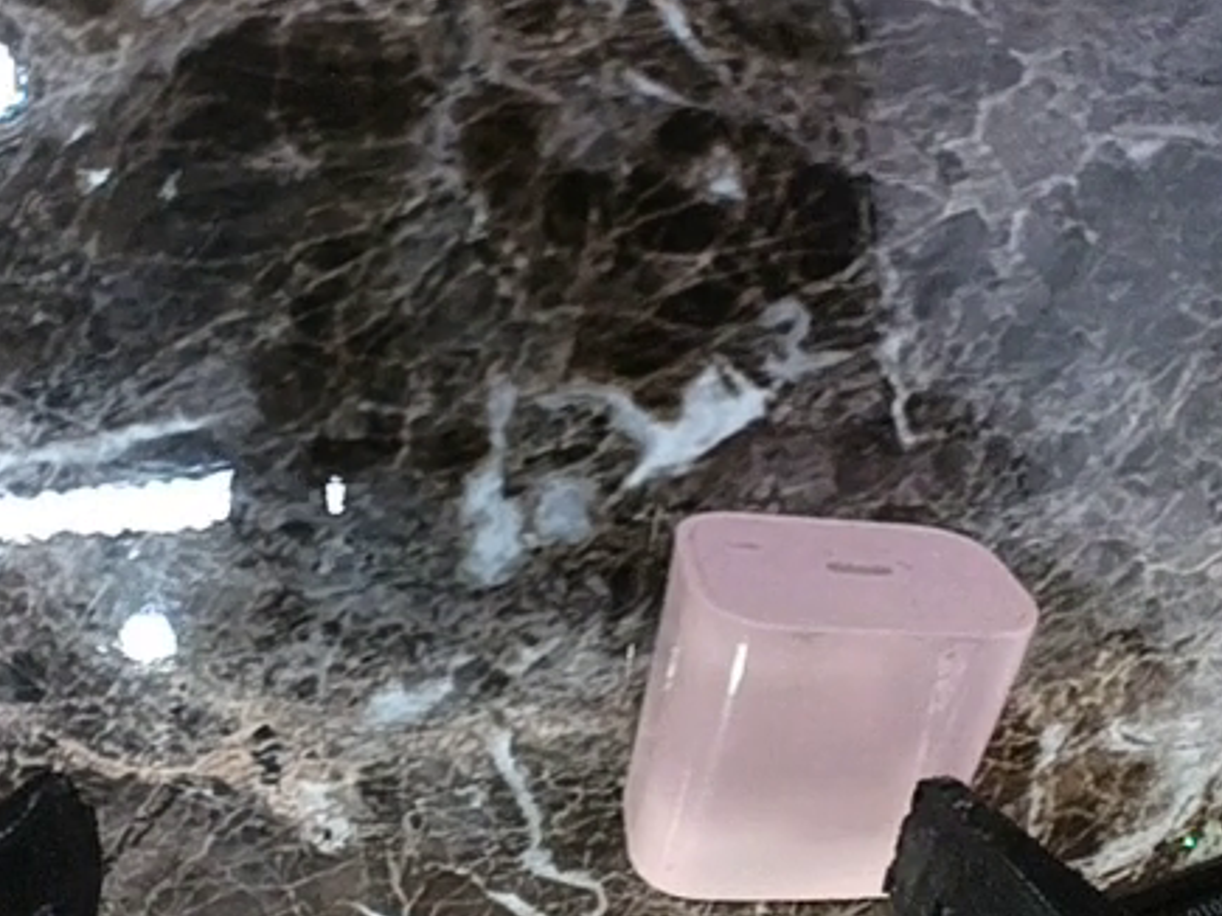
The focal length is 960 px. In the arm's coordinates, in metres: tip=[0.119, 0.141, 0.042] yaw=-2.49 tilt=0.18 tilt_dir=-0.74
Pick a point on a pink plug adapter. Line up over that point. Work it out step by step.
Pink plug adapter: pixel (838, 661)
Going straight down, the gripper lands at: (508, 674)
Error right in the picture ≈ 0.035 m
Error up in the picture ≈ 0.020 m
Picture right, in the arm's axes = (cos(yaw), sin(yaw)) = (cos(-2.49), sin(-2.49)) = (-0.795, -0.606)
Picture up, in the arm's axes = (-sin(yaw), cos(yaw)) = (0.606, -0.795)
Move = error right * picture right + error up * picture up = 0.035 * (-0.795, -0.606) + 0.020 * (0.606, -0.795) = (-0.016, -0.037) m
Goal = tip + move = (0.119, 0.141) + (-0.016, -0.037) = (0.103, 0.104) m
Distance to move = sqrt((-0.016)^2 + (-0.037)^2) = 0.040 m
Lined up before moving (within 0.02 m)? 0.040 >= 0.02, so no
